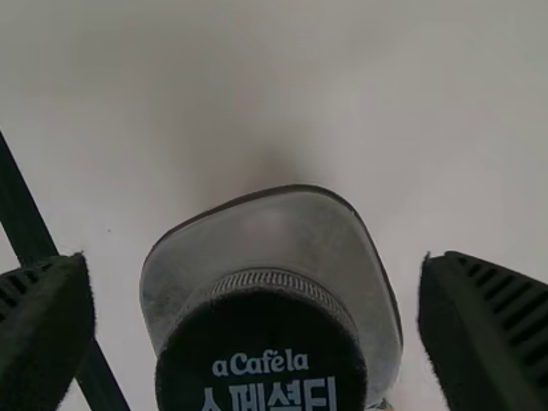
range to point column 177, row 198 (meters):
0.26
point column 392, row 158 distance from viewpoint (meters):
0.25
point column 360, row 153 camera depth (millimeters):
253
